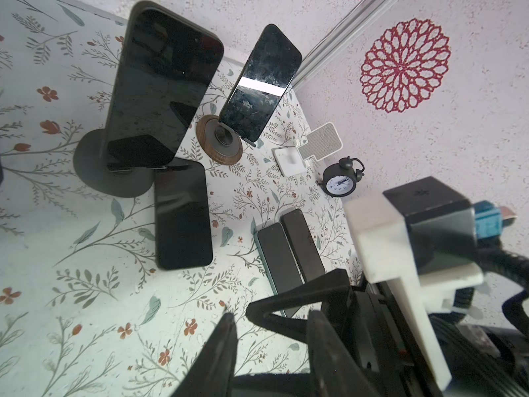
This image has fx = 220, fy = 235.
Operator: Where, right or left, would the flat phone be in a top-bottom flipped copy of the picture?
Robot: left
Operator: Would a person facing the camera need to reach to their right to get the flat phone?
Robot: yes
